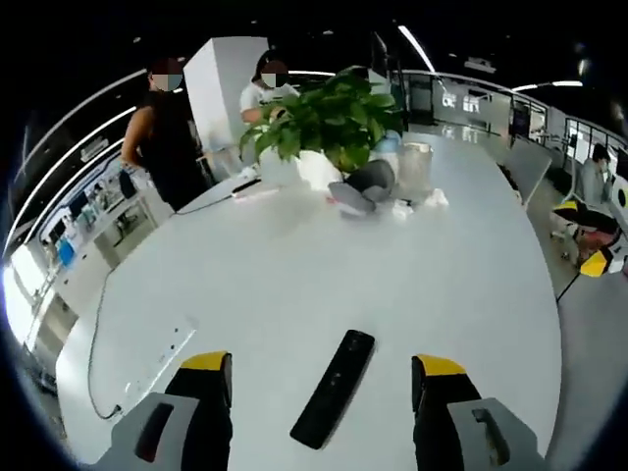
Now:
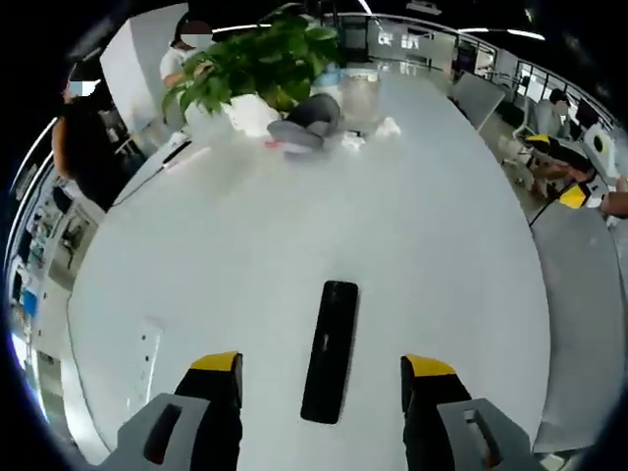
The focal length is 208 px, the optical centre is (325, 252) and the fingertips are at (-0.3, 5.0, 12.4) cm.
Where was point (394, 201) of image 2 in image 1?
[428, 270]
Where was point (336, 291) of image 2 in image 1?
[356, 339]
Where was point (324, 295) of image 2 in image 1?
[344, 341]
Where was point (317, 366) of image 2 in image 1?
[320, 396]
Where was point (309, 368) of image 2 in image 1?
[312, 396]
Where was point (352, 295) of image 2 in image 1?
[368, 346]
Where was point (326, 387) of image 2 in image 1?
[322, 415]
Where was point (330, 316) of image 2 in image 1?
[344, 359]
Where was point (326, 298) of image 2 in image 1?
[345, 344]
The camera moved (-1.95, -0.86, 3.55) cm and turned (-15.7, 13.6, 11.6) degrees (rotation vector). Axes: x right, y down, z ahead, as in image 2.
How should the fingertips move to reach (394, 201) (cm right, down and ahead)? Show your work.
Match in image 1: (428, 270)
Lens distortion: too large to triangulate
Depth by eye ≈ 28.6 cm
Right of the camera ≈ 10.3 cm
Down from the camera ≈ -7.5 cm
Offset = (right, down, depth) - fingertips = (10.3, -7.5, 28.6) - (-0.3, 5.0, 12.4) = (10.6, -12.5, 16.2) cm
If I closed now, would that point be between the fingertips? no
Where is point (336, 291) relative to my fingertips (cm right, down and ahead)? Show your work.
Match in image 1: (356, 339)
Lens distortion: too large to triangulate
Depth by eye ≈ 21.5 cm
Right of the camera = (x - centre x) * depth / focal length = (336 - 325) * 21.5 / 208 = 1.1 cm
Down from the camera = (y - centre y) * depth / focal length = (291 - 252) * 21.5 / 208 = 4.0 cm
Offset = (right, down, depth) - fingertips = (1.1, 4.0, 21.5) - (-0.3, 5.0, 12.4) = (1.4, -1.0, 9.1) cm
If I closed now, would that point be between the fingertips? no
